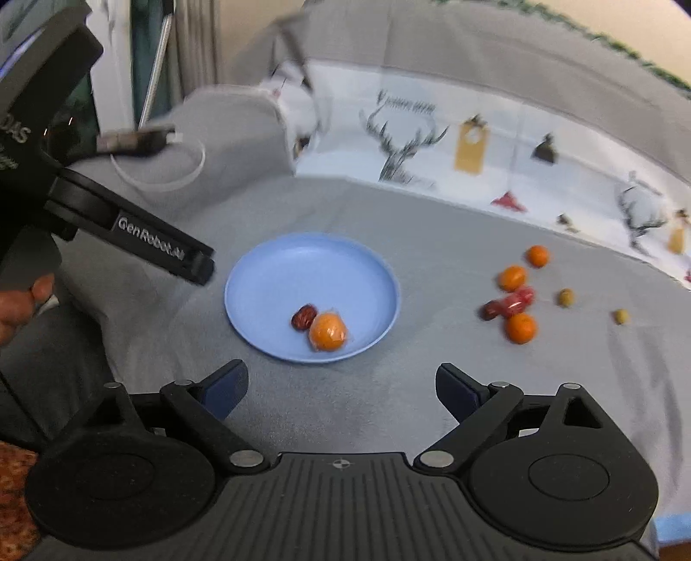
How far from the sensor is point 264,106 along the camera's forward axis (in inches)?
19.60

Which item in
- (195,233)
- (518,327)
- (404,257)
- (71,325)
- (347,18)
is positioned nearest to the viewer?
(71,325)

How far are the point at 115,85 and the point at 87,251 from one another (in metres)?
0.95

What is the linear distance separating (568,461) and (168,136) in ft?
1.51

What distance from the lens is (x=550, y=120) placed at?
1.680ft

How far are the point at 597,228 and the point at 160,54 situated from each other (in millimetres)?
1116

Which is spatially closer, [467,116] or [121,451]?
[121,451]

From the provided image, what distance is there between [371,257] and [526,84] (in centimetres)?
53.3

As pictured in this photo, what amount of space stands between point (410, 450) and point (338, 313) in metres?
0.17

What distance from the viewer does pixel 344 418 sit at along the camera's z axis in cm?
28.3

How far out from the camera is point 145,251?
0.438 feet

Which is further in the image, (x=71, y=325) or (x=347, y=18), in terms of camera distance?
(x=347, y=18)

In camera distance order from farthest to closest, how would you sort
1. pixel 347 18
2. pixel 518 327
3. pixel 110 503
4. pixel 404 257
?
1. pixel 347 18
2. pixel 404 257
3. pixel 518 327
4. pixel 110 503

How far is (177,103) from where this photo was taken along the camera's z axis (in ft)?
2.51

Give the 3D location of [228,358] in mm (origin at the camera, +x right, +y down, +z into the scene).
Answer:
(-119, 72, 318)

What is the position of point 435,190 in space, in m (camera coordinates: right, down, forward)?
(0.186, -0.199, 0.612)

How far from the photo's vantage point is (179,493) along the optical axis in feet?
0.14

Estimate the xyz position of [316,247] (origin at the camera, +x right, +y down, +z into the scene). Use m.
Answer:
(-0.035, -0.056, 0.431)

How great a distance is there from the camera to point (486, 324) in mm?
372

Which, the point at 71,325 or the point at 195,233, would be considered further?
the point at 195,233

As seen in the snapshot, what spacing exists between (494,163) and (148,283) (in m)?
0.67

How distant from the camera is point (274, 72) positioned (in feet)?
2.16

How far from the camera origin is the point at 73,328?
257 millimetres
